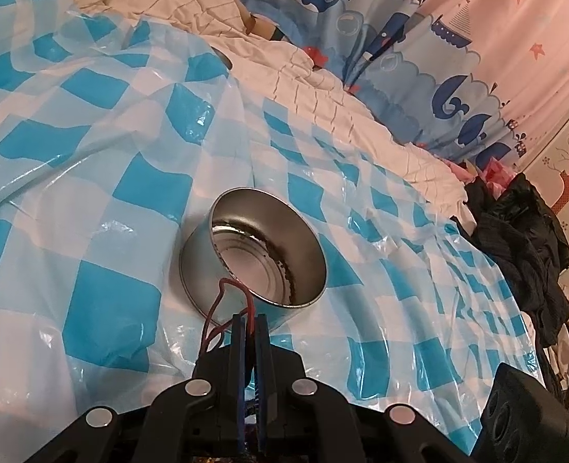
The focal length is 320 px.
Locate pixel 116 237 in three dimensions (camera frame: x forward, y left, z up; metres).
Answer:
(0.177, 0.103, -0.003)

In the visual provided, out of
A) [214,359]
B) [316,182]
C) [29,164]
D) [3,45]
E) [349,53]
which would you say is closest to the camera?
[214,359]

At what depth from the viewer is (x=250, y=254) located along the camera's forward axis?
0.261 metres

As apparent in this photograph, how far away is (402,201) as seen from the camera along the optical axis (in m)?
0.602

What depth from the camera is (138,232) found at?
0.191m

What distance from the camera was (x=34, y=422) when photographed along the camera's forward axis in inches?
3.46

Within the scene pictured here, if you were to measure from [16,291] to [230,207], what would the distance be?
16.5 centimetres

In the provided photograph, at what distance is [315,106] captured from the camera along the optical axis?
2.386 feet

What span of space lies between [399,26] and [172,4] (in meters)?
0.725

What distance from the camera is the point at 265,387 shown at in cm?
7.9

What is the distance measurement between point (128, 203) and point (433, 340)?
33.0cm

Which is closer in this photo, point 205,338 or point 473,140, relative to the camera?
point 205,338

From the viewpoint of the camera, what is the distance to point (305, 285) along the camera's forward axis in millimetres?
249

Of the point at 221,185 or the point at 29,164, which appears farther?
the point at 221,185

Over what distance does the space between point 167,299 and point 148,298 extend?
21 mm

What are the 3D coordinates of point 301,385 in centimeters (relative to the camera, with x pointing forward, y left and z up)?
(7.8, -0.5, -4.1)

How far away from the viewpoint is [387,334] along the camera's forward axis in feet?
0.927

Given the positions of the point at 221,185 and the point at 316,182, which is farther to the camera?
the point at 316,182

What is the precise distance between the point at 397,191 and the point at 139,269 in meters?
0.554

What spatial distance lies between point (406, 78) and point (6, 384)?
1187mm

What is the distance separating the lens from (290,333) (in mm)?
235

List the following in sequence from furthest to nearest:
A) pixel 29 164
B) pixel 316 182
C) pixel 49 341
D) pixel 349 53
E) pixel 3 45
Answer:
pixel 349 53 > pixel 316 182 > pixel 3 45 > pixel 29 164 > pixel 49 341

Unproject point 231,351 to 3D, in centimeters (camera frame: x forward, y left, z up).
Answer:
(9.3, 1.6, -3.7)
